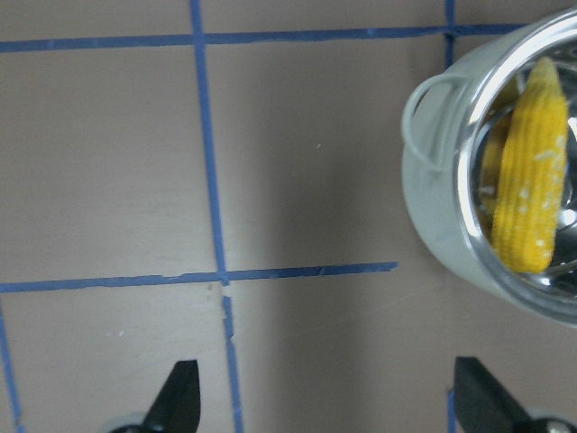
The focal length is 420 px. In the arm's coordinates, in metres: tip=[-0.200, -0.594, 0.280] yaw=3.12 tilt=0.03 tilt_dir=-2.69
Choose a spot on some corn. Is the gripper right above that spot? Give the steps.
Corn: pixel (529, 191)
Where the gripper would land: (297, 248)
Offset right in the picture ≈ 0.184 m
Offset up in the picture ≈ 0.058 m
Picture right, in the arm's axes = (cos(yaw), sin(yaw)) = (cos(3.12), sin(3.12)) = (-1.000, 0.022)
Picture up, in the arm's axes = (-sin(yaw), cos(yaw)) = (-0.022, -1.000)
Move = offset right × picture right + offset up × picture up = 0.184 × (-1.000, 0.022) + 0.058 × (-0.022, -1.000) = (-0.185, -0.054) m
Goal = tip + move = (-0.200, -0.594) + (-0.185, -0.054) = (-0.385, -0.648) m
Length of the move = √((-0.185)² + (-0.054)²) = 0.193 m
Lined up (within 0.02 m)? 0.193 ≥ 0.02, so no
